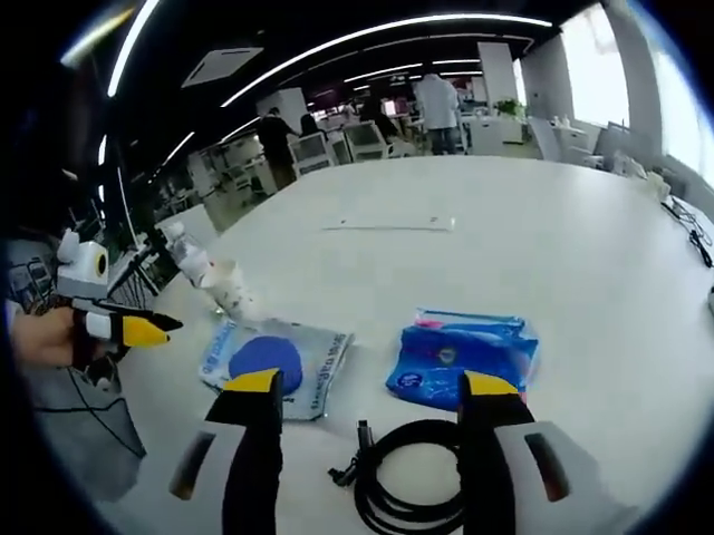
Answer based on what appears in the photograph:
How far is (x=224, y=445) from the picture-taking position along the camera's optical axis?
0.049 metres

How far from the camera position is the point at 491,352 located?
7.30 inches

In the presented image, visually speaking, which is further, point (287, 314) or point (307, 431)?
point (287, 314)

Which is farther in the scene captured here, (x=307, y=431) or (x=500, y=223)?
(x=500, y=223)

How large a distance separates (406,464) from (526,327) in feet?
0.564

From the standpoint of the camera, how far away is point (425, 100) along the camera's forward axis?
191.8 cm

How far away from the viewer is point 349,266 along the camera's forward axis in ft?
1.237

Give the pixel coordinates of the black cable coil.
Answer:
(415, 485)

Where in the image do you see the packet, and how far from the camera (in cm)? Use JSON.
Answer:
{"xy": [271, 359], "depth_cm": 24.8}

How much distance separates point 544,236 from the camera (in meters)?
0.318

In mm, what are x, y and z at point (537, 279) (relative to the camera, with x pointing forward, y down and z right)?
(258, 10, 228)

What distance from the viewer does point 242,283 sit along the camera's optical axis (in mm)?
318

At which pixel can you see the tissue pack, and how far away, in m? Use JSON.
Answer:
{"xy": [463, 357], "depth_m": 0.198}

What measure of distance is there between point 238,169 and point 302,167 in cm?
238.4

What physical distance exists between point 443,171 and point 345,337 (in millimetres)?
635

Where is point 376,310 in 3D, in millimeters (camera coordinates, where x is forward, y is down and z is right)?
(290, 48, 11)

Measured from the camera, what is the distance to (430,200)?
20.12 inches

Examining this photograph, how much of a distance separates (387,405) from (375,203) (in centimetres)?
47.1

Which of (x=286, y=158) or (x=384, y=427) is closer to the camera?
(x=384, y=427)

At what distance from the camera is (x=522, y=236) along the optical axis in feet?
1.091
